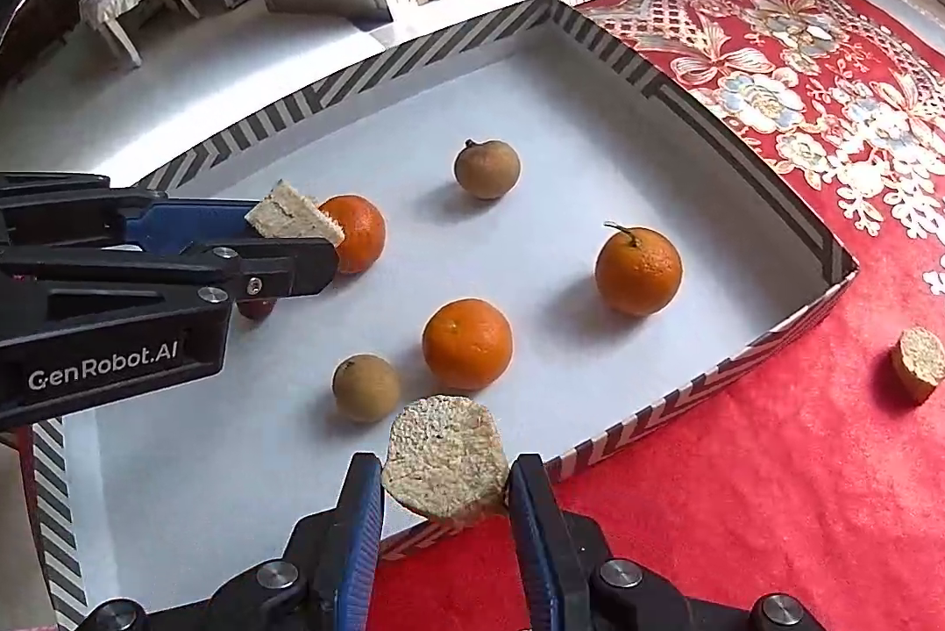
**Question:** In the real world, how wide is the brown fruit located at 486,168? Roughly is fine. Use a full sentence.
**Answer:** From the image, the width of the brown fruit located at 486,168 is estimated at 3 centimetres.

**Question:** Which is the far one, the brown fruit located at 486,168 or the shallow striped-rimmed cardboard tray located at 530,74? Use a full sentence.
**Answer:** For the brown fruit located at 486,168 versus the shallow striped-rimmed cardboard tray located at 530,74, the deeper object is the shallow striped-rimmed cardboard tray.

